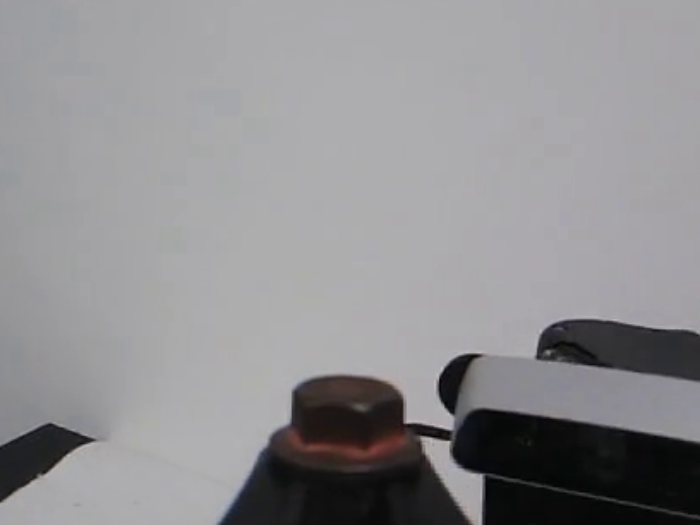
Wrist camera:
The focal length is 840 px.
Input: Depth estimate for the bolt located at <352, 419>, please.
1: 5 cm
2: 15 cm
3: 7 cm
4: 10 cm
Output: 4
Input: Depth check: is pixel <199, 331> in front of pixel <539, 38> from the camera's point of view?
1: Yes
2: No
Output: 2
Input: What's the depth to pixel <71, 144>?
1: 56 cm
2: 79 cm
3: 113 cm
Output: 2
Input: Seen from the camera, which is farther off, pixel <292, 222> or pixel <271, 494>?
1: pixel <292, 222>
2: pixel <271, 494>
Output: 1
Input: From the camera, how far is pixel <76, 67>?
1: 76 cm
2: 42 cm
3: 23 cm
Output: 1
